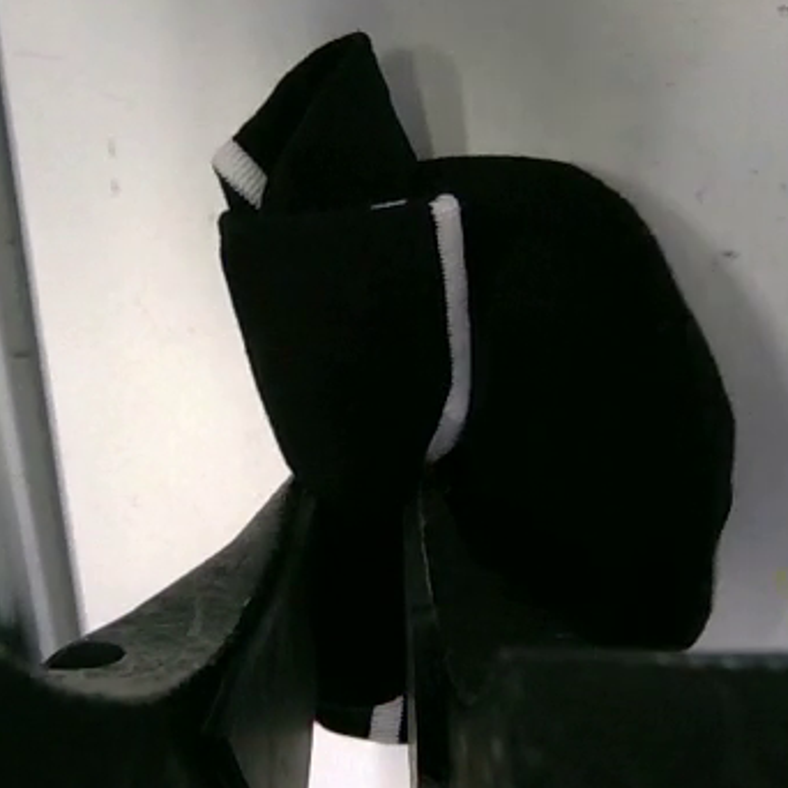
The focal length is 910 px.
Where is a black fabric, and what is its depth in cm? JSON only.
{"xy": [588, 473], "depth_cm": 12.1}
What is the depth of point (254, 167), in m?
0.122
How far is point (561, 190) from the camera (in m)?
0.121
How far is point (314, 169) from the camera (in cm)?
12.2
